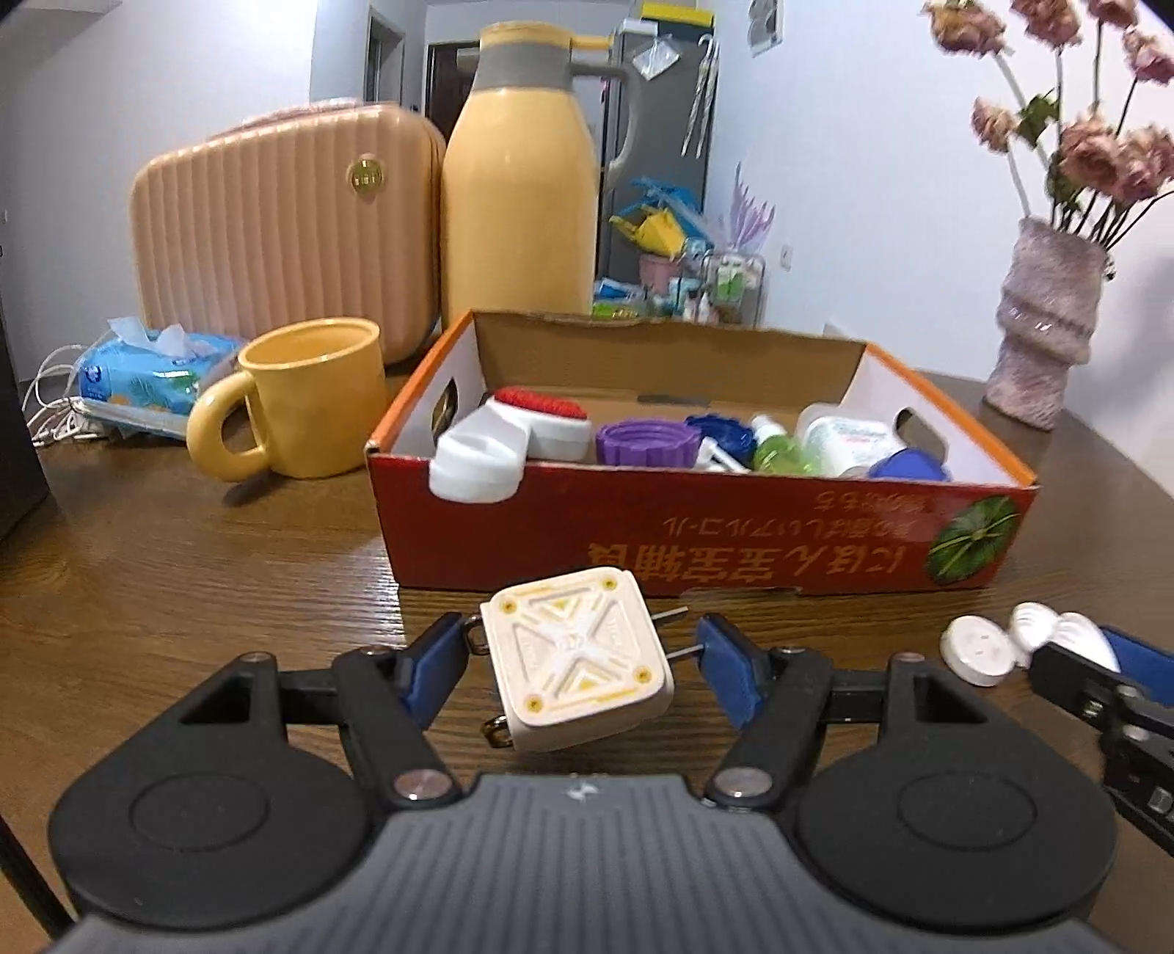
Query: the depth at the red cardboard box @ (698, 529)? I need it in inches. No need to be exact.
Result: 9 inches
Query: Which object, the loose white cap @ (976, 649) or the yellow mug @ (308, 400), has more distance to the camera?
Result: the yellow mug
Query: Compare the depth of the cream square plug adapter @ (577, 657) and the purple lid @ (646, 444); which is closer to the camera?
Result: the cream square plug adapter
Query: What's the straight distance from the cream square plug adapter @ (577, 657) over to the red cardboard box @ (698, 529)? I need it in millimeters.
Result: 109 millimeters
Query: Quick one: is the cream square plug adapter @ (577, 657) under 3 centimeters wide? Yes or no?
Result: no
